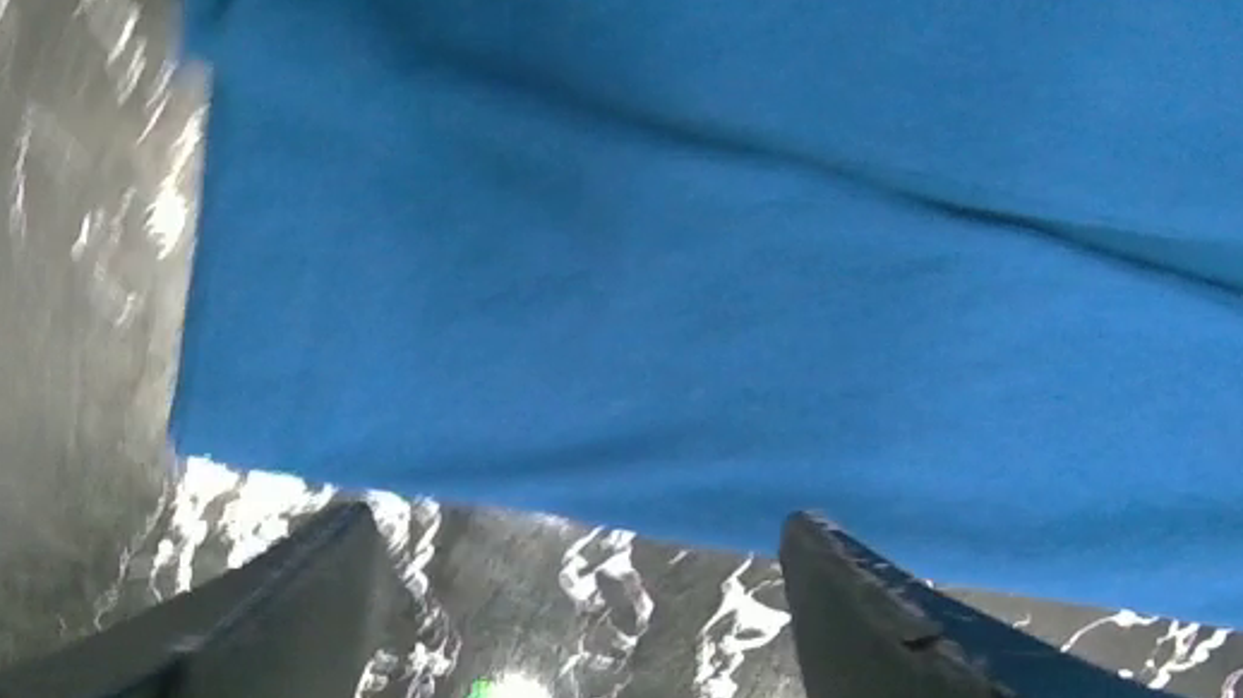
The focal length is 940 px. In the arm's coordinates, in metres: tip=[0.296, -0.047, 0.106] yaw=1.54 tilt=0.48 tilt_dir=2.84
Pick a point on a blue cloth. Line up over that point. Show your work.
Blue cloth: pixel (701, 183)
Spot straight below the gripper: (533, 347)
Offset right in the image ≈ 0.040 m
Offset up in the image ≈ 0.040 m
Image right, in the arm's axes = (cos(yaw), sin(yaw)) = (cos(1.54), sin(1.54)) = (0.031, 1.000)
Image up, in the arm's axes = (-sin(yaw), cos(yaw)) = (-1.000, 0.031)
Move = offset right × image right + offset up × image up = 0.040 × (0.031, 1.000) + 0.040 × (-1.000, 0.031) = (-0.039, 0.041) m
New position = tip + move = (0.296, -0.047) + (-0.039, 0.041) = (0.257, -0.006) m
Length of the move = √((-0.039)² + 0.041²) = 0.057 m
Lined up to begin with (within 0.02 m)? 0.057 ≥ 0.02, so no
